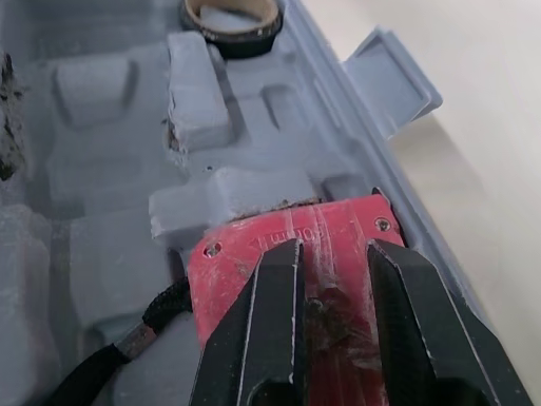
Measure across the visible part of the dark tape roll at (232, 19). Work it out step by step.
Physical size ~ 3.8 cm
Opposite edges: (180, 19), (282, 19)
Size in the image = 282 - 180 = 102 px
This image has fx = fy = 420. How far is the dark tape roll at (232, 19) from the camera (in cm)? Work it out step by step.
Depth = focal length * physical size / size in the image = 420 * 3.8 / 102 = 15.6 cm
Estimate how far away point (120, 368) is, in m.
0.096
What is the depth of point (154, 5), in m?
0.160
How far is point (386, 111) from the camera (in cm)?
13.8
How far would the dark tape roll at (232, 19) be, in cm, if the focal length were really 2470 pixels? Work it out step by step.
Depth = focal length * physical size / size in the image = 2470 * 3.8 / 102 = 92.0 cm
